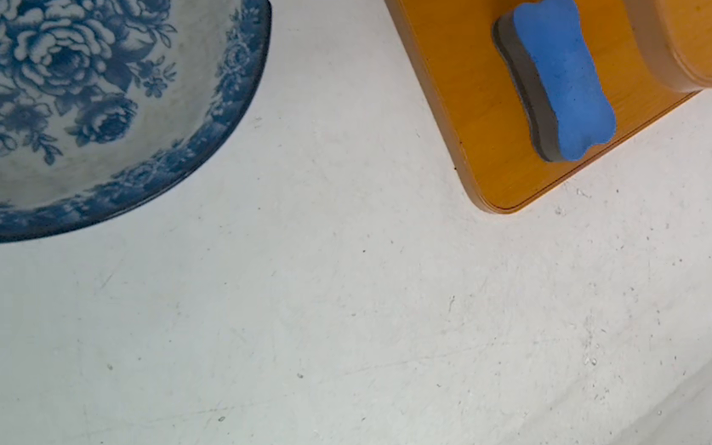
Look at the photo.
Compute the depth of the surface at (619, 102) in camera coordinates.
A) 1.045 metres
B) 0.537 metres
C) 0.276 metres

C

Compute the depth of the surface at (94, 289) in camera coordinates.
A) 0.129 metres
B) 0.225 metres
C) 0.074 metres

B

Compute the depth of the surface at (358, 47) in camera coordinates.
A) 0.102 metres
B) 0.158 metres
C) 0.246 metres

C

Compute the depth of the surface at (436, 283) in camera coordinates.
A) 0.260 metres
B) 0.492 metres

A

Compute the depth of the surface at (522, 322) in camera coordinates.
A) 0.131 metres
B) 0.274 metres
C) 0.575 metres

B

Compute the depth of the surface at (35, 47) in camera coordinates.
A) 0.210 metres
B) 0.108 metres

A

